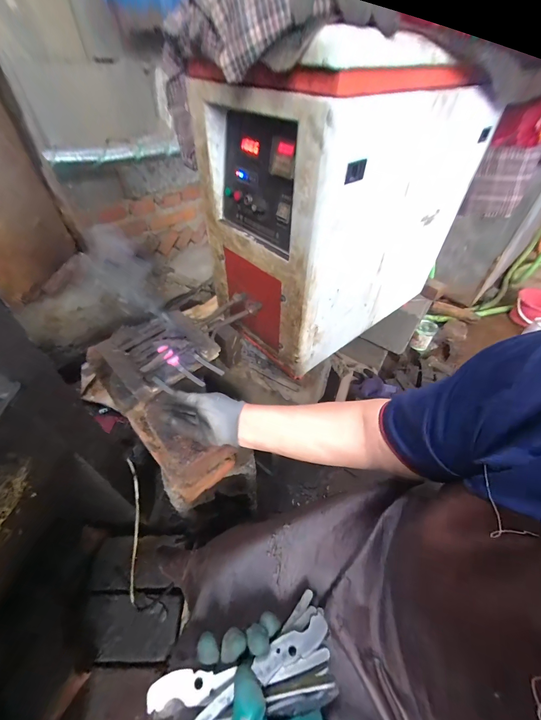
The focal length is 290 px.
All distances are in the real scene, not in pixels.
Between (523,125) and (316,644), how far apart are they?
962 millimetres

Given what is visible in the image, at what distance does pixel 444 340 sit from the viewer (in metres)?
1.354

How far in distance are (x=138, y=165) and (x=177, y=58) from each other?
69.0cm

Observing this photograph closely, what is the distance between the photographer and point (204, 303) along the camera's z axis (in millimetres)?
1343

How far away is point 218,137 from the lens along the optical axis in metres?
0.542

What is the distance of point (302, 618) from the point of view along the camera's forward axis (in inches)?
12.62

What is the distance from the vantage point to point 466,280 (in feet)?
4.821

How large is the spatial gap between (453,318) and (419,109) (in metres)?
1.263

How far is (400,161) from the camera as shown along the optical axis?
0.580m

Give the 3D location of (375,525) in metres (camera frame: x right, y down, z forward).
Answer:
(0.143, 0.227, 0.398)

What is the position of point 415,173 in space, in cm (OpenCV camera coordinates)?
(32.3, -41.8, 65.0)

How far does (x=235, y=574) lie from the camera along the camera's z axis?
14.32 inches

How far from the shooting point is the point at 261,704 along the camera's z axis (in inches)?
10.09

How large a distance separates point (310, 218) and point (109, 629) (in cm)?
93.9

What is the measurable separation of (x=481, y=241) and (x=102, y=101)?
63.84 inches

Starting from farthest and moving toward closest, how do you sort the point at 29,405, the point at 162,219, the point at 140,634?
the point at 162,219
the point at 140,634
the point at 29,405

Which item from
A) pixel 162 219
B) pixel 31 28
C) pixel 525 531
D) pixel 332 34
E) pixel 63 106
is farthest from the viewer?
pixel 162 219

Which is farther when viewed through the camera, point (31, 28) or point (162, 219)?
point (162, 219)

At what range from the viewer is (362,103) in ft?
1.218

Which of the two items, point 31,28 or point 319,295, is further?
point 31,28

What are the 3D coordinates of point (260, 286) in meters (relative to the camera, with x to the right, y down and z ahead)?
(-0.021, -0.159, 0.628)

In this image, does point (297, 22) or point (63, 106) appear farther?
point (63, 106)

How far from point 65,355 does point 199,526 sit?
83.0 centimetres
